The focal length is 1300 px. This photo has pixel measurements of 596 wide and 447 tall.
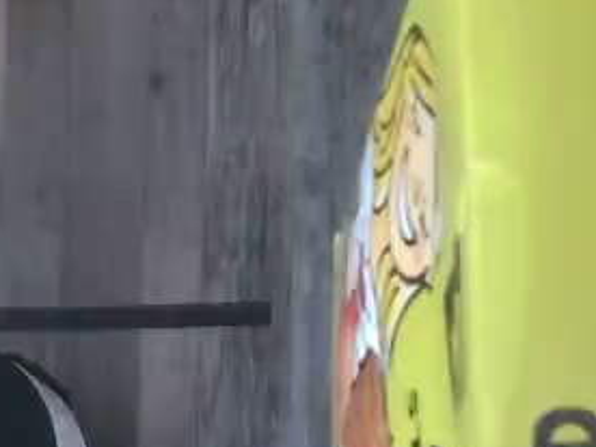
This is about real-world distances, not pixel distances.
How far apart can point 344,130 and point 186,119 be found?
13.1cm

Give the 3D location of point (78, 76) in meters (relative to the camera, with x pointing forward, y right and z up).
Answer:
(1.092, -0.182, 0.121)

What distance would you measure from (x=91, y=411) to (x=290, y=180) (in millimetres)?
245

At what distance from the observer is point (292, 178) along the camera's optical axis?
3.496 feet

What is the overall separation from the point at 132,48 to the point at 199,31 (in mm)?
58

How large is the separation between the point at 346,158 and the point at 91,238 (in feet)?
0.714

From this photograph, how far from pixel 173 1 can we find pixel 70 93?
0.118m

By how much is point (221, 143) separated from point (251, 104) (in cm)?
4.2

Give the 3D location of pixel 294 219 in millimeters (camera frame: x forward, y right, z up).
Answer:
(1056, -3, 4)

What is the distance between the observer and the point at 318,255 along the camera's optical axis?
3.436 ft

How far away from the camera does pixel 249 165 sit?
3.508ft

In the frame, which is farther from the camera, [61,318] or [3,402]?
[61,318]

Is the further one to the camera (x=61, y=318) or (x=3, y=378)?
(x=61, y=318)

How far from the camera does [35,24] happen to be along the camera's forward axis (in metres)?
1.105

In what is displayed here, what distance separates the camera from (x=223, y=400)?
101.5 cm

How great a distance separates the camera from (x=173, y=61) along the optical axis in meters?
1.095

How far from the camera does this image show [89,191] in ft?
3.490

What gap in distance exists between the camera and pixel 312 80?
108.9cm

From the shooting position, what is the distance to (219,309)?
1.036 m

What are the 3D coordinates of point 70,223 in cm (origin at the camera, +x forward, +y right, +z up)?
(105.6, -18.5, 0.0)
